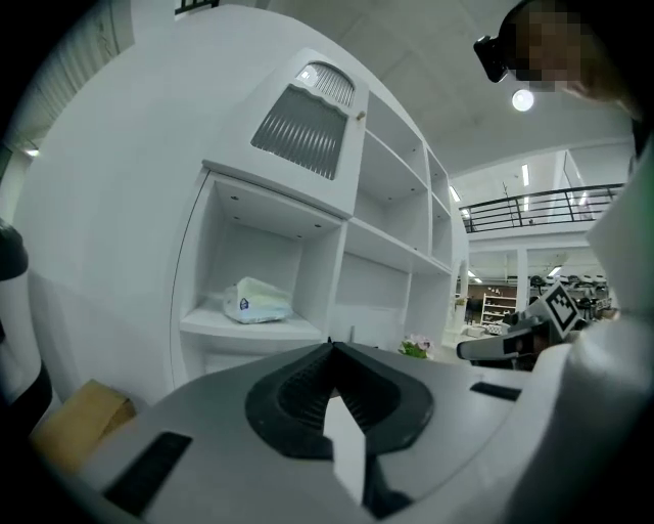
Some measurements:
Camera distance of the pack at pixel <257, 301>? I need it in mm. 270
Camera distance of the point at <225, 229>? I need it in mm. 393
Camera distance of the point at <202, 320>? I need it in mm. 204
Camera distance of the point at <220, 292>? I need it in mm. 390
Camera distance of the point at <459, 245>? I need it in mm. 1460
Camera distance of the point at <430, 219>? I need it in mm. 553
